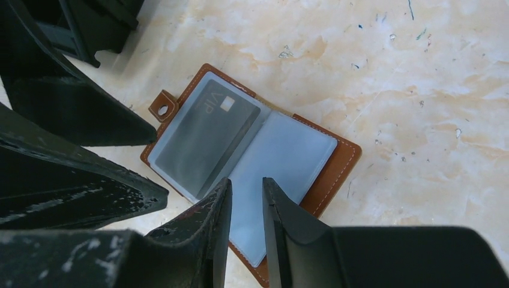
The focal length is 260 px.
**Question:** What translation, in millimeters, carries the fingertip point onto the dark grey VIP card? Express it along the camera axes: x right, y up, z backward.
**Answer:** (-22, 45, -59)

